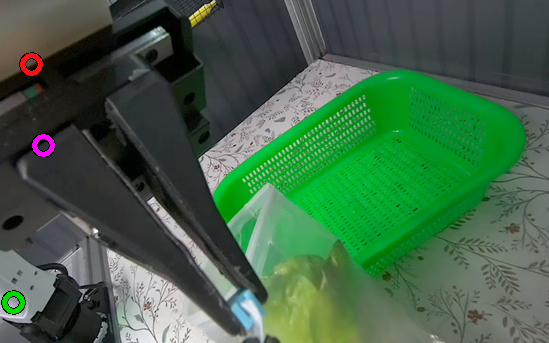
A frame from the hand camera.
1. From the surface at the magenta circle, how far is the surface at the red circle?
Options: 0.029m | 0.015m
0.029m
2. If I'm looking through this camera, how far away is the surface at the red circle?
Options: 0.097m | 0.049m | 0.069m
0.097m
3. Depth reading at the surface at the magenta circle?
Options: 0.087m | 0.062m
0.087m
